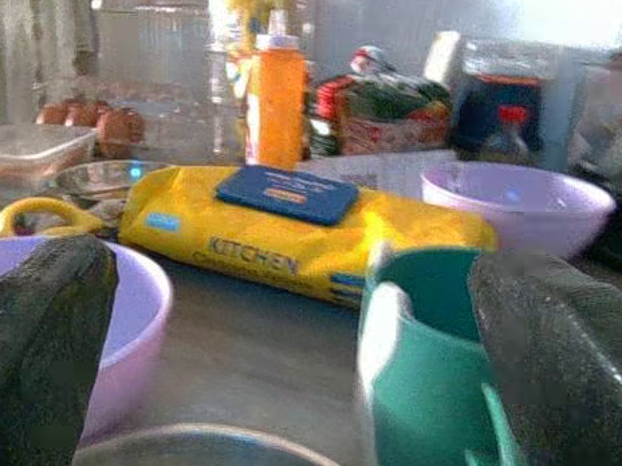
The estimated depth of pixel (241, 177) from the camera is 40.0cm.
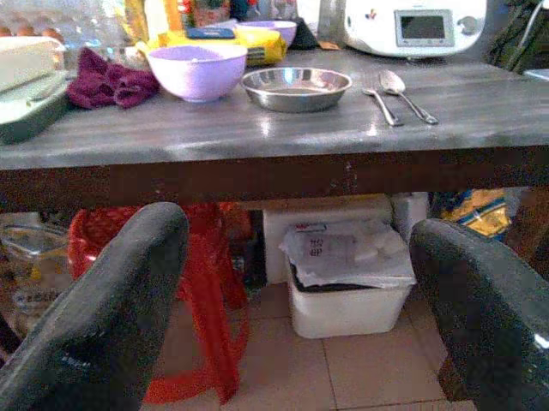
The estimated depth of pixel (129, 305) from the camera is 6.4cm.
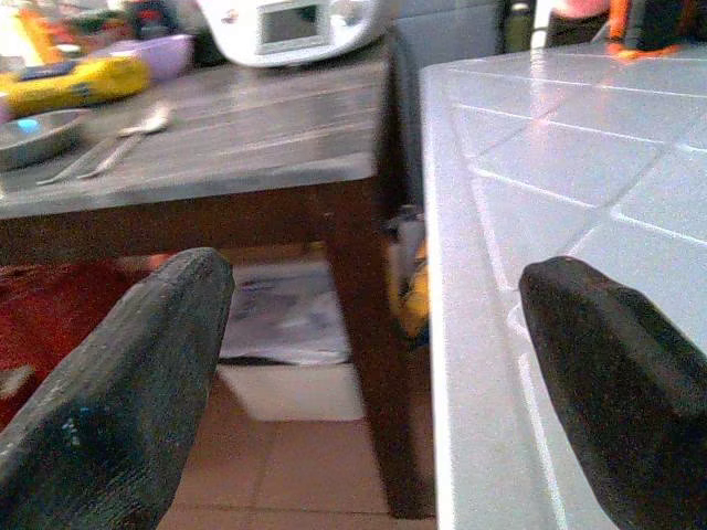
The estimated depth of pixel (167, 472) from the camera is 6.9cm.
